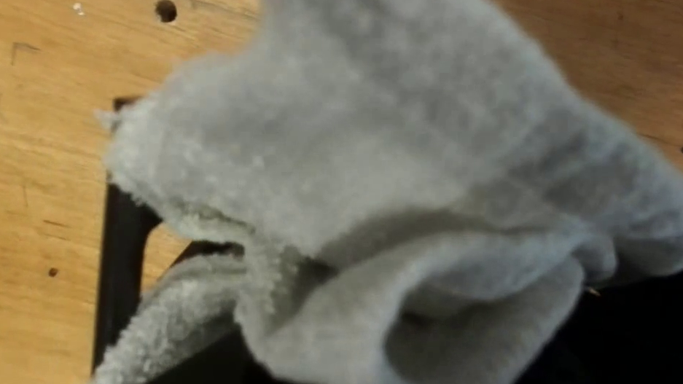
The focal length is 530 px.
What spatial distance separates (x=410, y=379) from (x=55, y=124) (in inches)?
8.50

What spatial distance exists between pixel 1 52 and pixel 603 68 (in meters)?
0.265

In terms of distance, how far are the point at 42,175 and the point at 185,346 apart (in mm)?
181

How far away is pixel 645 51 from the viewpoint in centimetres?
23.5

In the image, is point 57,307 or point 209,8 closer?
point 209,8

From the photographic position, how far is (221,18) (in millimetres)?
230

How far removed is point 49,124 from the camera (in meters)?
0.238

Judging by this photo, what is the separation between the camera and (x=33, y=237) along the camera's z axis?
247 millimetres

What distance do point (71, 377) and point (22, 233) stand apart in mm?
76

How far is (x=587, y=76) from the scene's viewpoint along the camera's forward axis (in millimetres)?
237

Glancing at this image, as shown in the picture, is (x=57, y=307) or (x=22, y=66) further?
(x=57, y=307)

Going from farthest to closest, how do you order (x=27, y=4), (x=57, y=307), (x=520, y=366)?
(x=57, y=307) > (x=27, y=4) > (x=520, y=366)

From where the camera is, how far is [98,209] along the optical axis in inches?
9.65

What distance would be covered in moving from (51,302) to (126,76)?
0.116m

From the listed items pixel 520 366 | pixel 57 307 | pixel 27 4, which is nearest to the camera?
pixel 520 366

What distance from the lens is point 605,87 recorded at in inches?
9.36

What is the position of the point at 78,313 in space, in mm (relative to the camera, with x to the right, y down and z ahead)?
(-128, 59, 255)

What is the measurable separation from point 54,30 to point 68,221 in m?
0.087

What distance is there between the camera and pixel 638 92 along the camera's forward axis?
0.782 feet

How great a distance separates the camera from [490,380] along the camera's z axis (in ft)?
0.287

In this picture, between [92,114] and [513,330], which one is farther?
[92,114]

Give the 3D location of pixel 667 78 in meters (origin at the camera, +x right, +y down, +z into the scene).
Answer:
(0.140, -0.049, 0.238)

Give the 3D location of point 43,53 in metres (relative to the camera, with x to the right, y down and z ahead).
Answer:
(-0.133, -0.062, 0.232)
